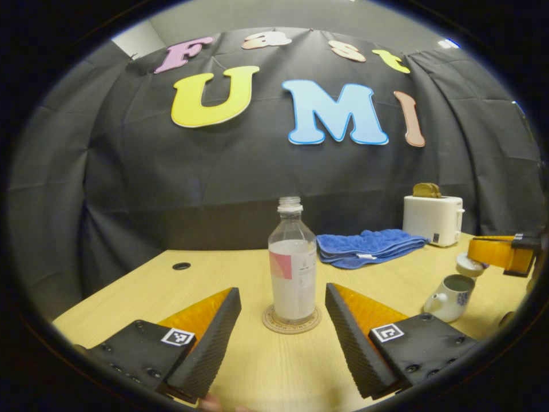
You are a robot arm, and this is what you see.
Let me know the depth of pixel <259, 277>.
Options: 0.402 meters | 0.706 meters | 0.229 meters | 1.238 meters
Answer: 0.402 meters
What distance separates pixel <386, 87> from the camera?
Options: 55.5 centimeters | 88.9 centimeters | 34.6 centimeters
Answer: 55.5 centimeters
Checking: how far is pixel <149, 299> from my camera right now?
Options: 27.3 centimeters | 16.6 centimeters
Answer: 27.3 centimeters
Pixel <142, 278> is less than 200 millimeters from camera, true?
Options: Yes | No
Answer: No
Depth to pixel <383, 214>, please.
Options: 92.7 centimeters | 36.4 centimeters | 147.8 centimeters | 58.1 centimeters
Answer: 58.1 centimeters
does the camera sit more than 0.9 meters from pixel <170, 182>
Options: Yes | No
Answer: No
